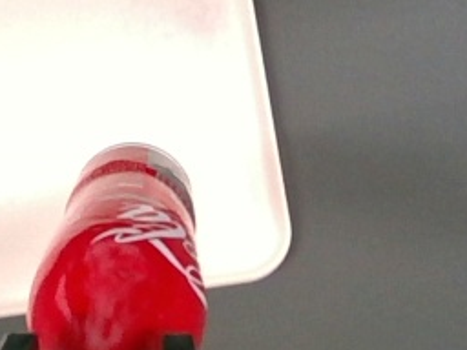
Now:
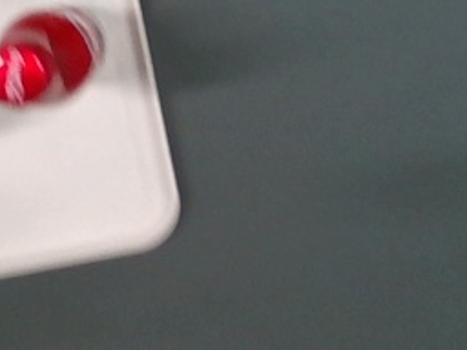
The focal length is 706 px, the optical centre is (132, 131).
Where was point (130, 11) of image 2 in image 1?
[249, 45]
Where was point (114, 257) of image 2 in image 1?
[222, 288]
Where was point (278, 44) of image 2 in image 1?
[397, 80]
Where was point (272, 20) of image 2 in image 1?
[392, 56]
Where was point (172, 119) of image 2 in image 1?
[286, 152]
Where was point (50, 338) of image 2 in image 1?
out of view
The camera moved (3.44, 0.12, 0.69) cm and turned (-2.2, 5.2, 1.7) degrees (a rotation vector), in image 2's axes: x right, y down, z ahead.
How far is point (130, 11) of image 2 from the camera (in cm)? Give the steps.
Same point in image 1: (249, 45)
Lens distortion: small
Corrected for the turn = (249, 45) rotated by (2.2, -5.2, -1.7) degrees = (181, 16)
Disparity in x = 181 - 130 = 51 px
Pixels from centre = 181 - 132 = 49 px
Depth = (focal length * move right - pixels from centre * move ahead) / disparity = (706 * 3.44 - 49 * 0.69) / 51 = (2428.64 - 33.81) / 51 = 2394.83 / 51 = 47.0 cm
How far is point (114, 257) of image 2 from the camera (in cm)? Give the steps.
Same point in image 1: (222, 288)
Lens distortion: small
Corrected for the turn = (222, 288) rotated by (2.2, -5.2, -1.7) degrees = (161, 257)
Disparity in x = 161 - 114 = 47 px
Pixels from centre = 161 - 132 = 29 px
Depth = (focal length * move right - pixels from centre * move ahead) / disparity = (706 * 3.44 - 29 * 0.69) / 47 = (2428.64 - 20.01) / 47 = 2408.63 / 47 = 51.2 cm
